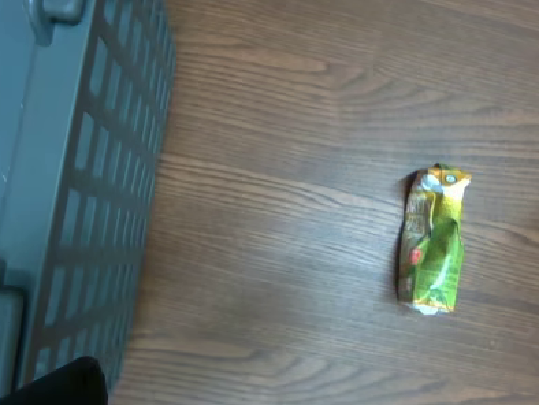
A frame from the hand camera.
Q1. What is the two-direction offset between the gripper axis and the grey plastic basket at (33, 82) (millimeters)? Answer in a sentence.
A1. You'd move 120 millimetres to the left and 46 millimetres up.

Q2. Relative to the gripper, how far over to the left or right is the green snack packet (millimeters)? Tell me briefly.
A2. 87 millimetres to the right.

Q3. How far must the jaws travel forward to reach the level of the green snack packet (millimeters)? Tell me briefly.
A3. Approximately 274 millimetres.

